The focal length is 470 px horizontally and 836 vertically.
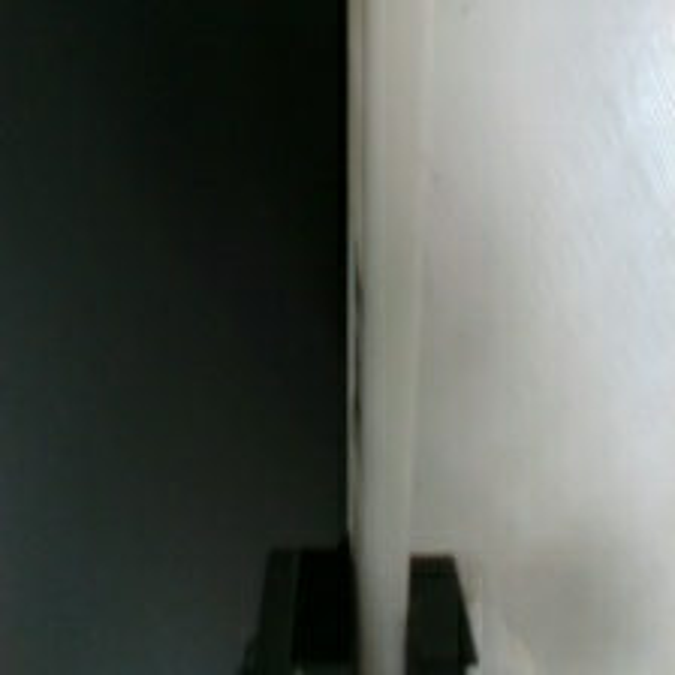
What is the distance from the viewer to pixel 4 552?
0.373ft
